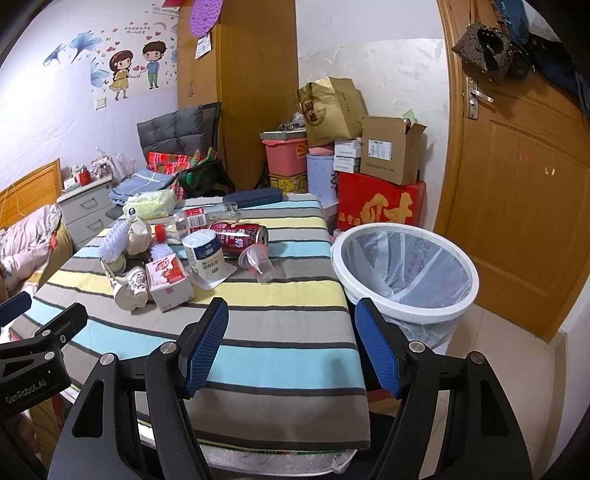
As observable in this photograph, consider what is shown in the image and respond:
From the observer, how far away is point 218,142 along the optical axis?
3.349 feet

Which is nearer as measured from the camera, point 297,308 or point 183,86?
point 297,308

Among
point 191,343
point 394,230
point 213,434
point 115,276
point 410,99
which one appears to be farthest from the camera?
point 410,99

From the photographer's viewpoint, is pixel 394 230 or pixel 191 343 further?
pixel 394 230

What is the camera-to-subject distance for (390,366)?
6.7cm

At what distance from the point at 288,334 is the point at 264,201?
375 mm

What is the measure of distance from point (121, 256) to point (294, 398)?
33.0 centimetres

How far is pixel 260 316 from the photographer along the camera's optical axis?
9.31 inches

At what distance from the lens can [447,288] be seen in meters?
0.319

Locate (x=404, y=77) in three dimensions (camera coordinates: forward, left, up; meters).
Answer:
(0.713, -0.516, 0.747)

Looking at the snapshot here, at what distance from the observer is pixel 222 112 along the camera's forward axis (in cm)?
96.3

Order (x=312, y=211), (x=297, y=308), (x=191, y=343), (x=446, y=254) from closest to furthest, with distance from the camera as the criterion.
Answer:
(x=191, y=343)
(x=297, y=308)
(x=446, y=254)
(x=312, y=211)

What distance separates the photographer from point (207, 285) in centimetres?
28.2

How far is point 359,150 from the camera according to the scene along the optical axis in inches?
35.66

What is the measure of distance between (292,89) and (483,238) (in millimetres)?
1311

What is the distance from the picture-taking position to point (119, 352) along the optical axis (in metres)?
0.175

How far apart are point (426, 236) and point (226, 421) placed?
41.8cm

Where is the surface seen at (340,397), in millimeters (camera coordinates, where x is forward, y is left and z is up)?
(150, -42, -124)

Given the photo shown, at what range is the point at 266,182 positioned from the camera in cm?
129.3

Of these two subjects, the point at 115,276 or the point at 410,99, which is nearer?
the point at 115,276

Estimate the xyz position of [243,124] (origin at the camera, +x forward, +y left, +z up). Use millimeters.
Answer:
(1067, 243, 635)

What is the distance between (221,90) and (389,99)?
0.814 m

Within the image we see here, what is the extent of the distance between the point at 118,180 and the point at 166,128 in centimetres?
63.4
